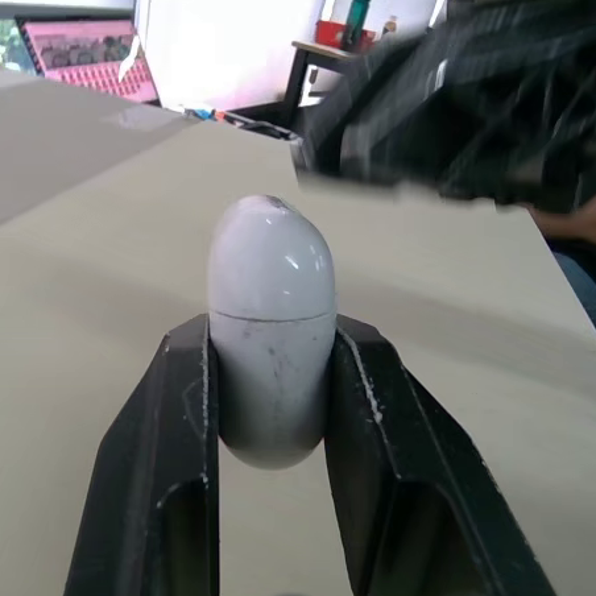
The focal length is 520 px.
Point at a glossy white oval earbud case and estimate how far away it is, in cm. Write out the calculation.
Position in the image: (270, 327)
Edges: (210, 332), (334, 332)
Apparent size = 334 - 210 = 124 px
Physical size ~ 1.9 cm
Depth = focal length * physical size / apparent size = 520 * 1.9 / 124 = 8.0 cm
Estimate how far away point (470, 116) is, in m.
0.091
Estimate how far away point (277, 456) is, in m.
0.081
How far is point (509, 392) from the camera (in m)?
0.263
